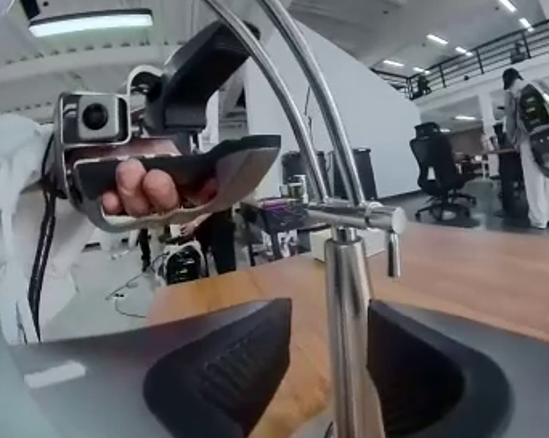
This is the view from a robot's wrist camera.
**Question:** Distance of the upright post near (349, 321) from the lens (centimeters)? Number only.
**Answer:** 11.5

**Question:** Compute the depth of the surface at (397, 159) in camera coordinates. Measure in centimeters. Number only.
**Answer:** 439.0

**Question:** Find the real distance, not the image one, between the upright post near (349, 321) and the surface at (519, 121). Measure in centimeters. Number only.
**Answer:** 262.7

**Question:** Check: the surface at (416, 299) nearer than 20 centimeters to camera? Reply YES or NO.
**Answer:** NO

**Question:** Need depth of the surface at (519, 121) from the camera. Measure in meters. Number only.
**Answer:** 1.367

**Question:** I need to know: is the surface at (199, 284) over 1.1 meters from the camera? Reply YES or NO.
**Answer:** NO

